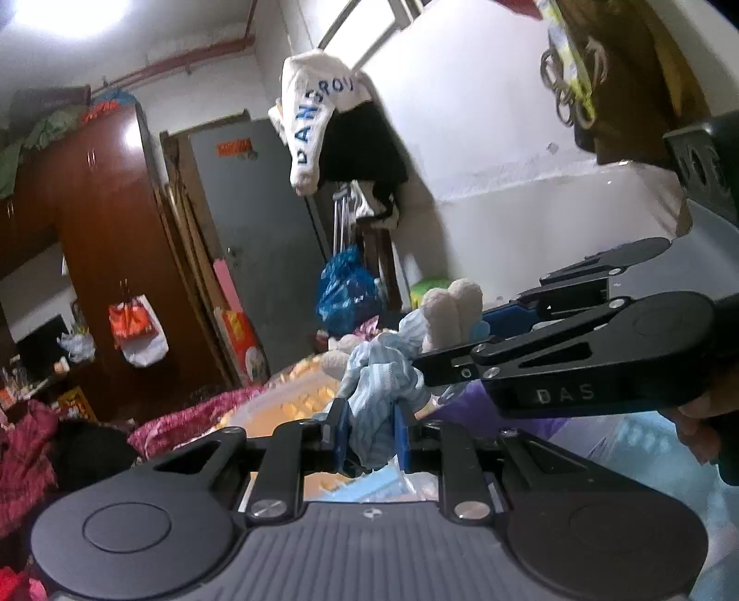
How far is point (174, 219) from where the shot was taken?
2.170m

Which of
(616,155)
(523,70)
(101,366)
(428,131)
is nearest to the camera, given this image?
(616,155)

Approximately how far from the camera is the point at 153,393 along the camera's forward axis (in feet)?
6.576

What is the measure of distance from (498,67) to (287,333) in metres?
2.317

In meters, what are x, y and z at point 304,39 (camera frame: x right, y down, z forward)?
(-0.382, -1.685, 1.453)

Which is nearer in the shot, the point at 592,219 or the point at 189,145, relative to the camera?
the point at 592,219

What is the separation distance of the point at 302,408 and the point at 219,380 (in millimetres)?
2181

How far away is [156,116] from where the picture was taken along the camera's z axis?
2.054m

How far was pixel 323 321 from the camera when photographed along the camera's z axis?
155.8cm

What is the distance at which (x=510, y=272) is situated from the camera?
103.4cm

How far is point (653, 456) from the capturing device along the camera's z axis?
21.8 cm

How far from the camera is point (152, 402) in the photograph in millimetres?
2006

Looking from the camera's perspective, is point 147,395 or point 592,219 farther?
point 147,395

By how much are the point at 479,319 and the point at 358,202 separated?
139.6 cm

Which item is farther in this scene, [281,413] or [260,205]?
[260,205]

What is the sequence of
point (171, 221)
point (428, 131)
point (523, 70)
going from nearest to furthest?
point (523, 70)
point (428, 131)
point (171, 221)

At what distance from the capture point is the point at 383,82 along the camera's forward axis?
3.760 feet

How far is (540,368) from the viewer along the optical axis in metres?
0.103

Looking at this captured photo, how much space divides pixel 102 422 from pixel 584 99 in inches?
114.12

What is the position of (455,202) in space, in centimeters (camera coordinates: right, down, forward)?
(29.8, -44.3, 113.1)

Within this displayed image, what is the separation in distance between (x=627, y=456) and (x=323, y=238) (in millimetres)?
2687

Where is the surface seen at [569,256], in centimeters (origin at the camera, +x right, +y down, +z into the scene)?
(53.0, -19.2, 79.4)

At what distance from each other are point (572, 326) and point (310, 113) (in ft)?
3.951
